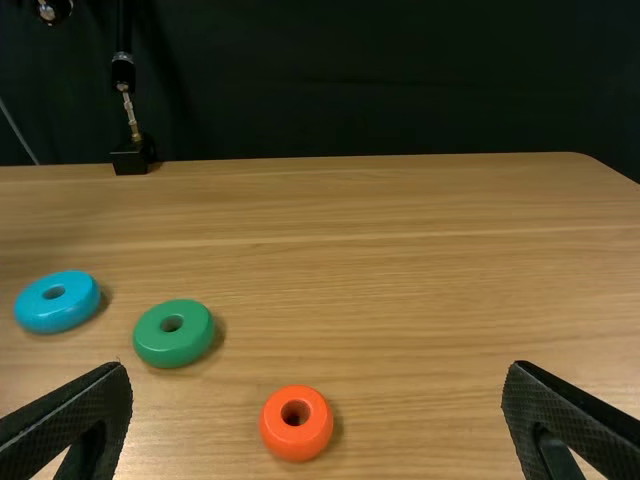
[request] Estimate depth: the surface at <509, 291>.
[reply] 343 mm
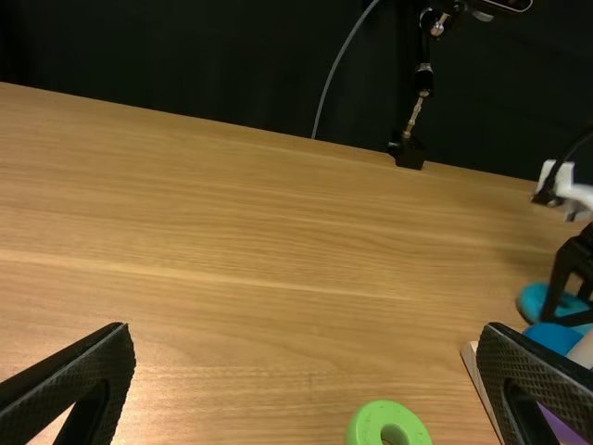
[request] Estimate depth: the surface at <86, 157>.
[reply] 415 mm
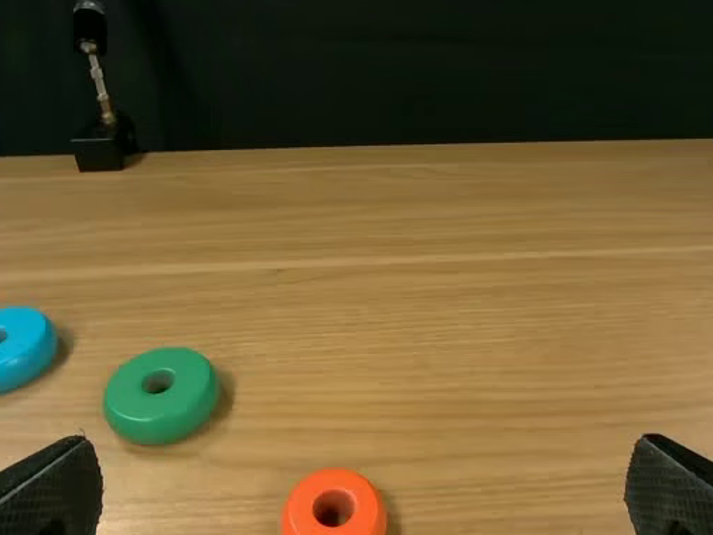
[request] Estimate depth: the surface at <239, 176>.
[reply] 546 mm
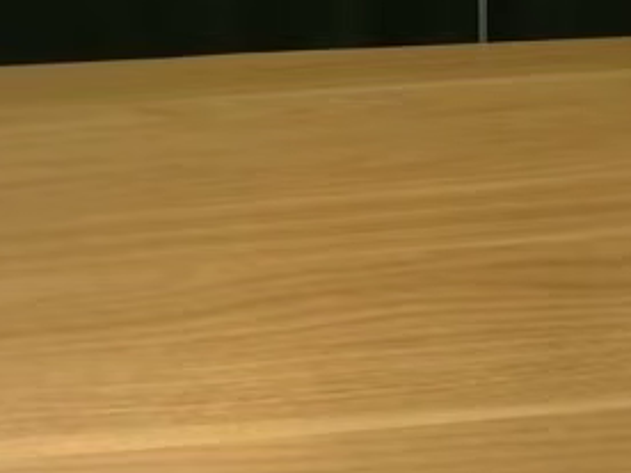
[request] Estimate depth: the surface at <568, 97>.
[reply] 525 mm
